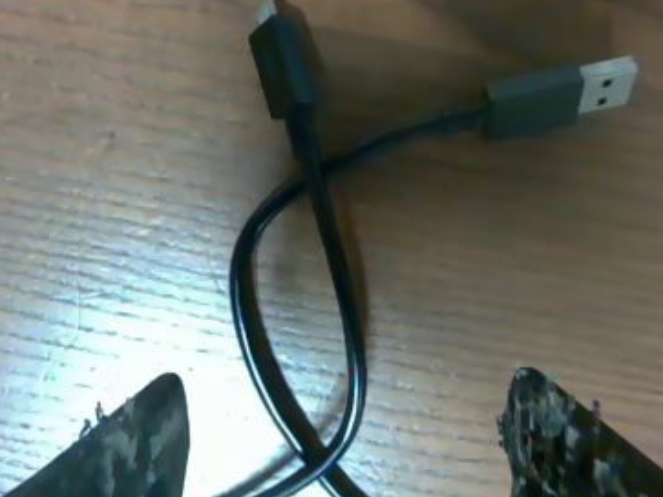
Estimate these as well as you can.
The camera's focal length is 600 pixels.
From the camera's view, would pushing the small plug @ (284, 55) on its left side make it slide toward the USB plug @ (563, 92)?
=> Yes
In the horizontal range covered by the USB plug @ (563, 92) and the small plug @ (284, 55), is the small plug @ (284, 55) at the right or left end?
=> Left
